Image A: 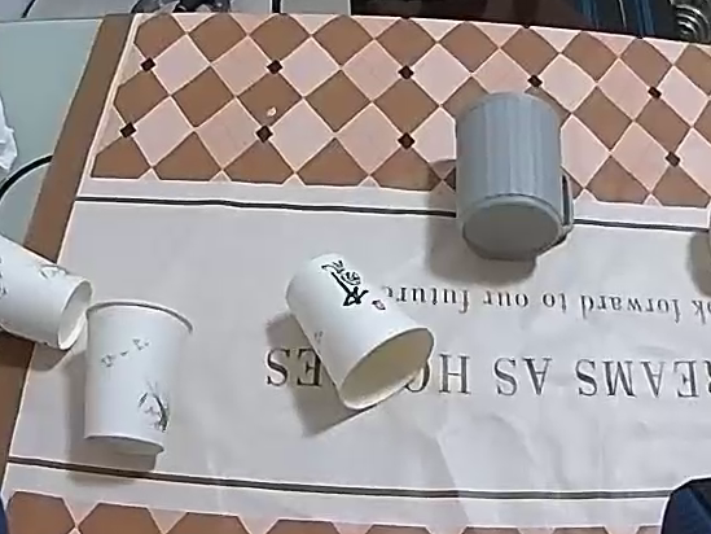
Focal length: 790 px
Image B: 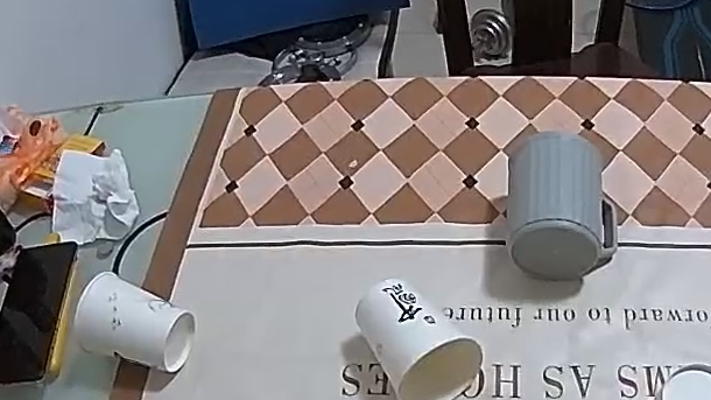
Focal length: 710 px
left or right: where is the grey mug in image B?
Right.
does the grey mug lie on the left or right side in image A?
Right.
